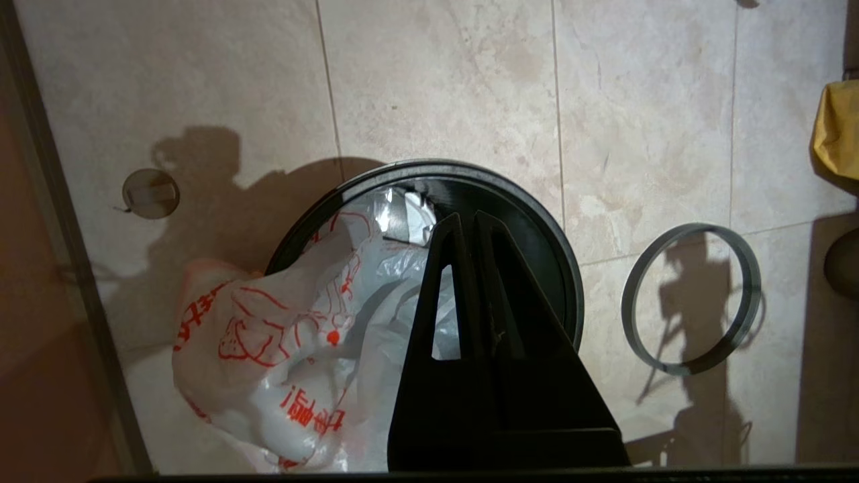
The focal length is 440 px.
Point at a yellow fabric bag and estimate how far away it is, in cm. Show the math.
Location: (836, 123)
Opposite edges: (835, 82), (835, 173)
Span in the image = 173 - 82 = 91 px
Real span ~ 14.5 cm
Depth = focal length * real span / span in the image = 440 * 14.5 / 91 = 70.1 cm
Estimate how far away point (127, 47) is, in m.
0.467
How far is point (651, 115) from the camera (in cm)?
64.4
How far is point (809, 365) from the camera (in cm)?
81.9
